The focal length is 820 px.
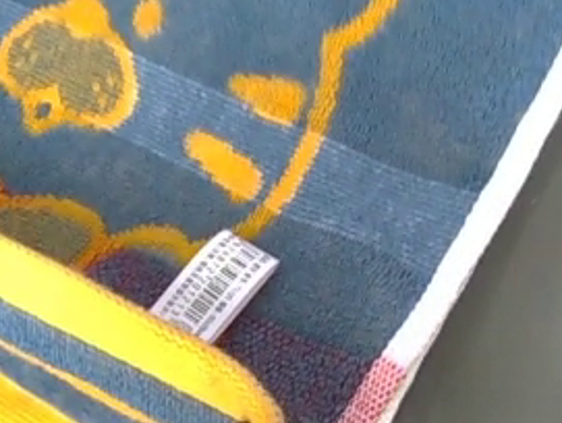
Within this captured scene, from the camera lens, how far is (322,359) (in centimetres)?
18.8

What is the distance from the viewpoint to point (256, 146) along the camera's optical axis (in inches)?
8.26

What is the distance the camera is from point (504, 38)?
198mm

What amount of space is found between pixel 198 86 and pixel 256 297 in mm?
59

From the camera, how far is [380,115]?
20.3cm

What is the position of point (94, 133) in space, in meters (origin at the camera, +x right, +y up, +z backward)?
(-0.050, 0.020, -0.223)

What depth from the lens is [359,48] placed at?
207mm

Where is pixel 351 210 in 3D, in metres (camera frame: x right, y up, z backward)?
(0.017, 0.000, -0.199)

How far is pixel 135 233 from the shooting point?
0.692 ft

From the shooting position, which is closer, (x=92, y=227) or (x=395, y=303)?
(x=395, y=303)

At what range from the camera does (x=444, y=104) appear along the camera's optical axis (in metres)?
0.199

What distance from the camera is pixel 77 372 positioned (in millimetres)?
174

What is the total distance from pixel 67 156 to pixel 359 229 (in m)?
0.082

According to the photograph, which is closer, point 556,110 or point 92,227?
point 556,110

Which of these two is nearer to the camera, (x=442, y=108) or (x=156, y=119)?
(x=442, y=108)

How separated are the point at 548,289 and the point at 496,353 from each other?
20 millimetres

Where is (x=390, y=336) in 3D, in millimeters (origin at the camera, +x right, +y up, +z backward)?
(25, -29, -186)

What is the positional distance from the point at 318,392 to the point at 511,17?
0.326 feet

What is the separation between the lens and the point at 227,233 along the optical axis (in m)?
0.202
